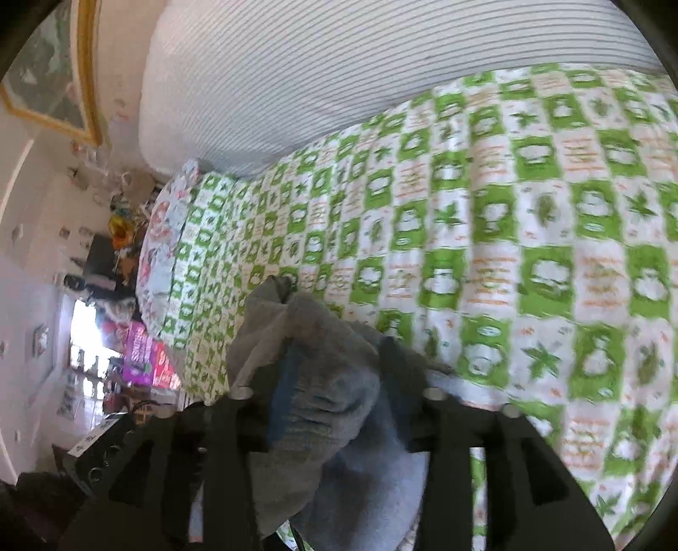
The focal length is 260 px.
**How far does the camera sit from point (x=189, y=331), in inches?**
22.5 in.

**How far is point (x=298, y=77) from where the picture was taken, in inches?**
11.7 in.

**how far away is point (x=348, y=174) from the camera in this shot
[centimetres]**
29.4 cm.

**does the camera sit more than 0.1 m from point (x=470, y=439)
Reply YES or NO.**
NO.

